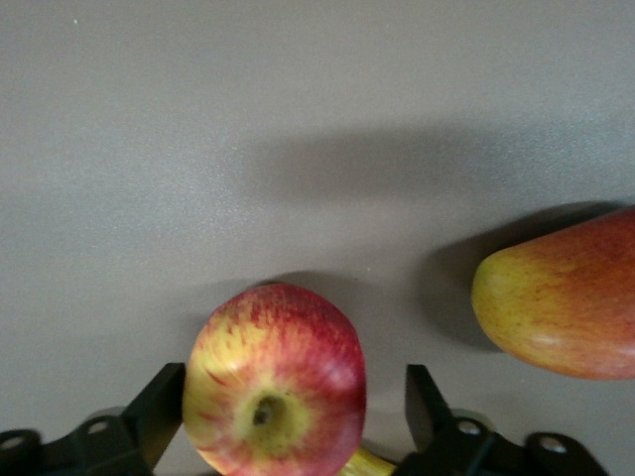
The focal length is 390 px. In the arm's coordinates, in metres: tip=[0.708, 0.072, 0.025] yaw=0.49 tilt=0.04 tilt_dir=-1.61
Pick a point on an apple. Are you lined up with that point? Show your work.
Apple: at (276, 382)
Spot straight below the gripper: (296, 387)
Error right in the image ≈ -0.003 m
Error up in the image ≈ 0.020 m
Image right, in the arm's axes = (cos(yaw), sin(yaw)) = (cos(0.49), sin(0.49)) = (0.882, 0.471)
Image up, in the arm's axes = (-sin(yaw), cos(yaw)) = (-0.471, 0.882)
Move = error right · image right + error up · image up = -0.003 · (0.882, 0.471) + 0.020 · (-0.471, 0.882) = (-0.012, 0.016) m
Target = tip + move = (0.708, 0.072) + (-0.012, 0.016) = (0.696, 0.088) m
Length of the move = √((-0.012)² + 0.016²) = 0.02000 m
Lined up (within 0.02 m)? 0.02000 ≥ 0.02, so no
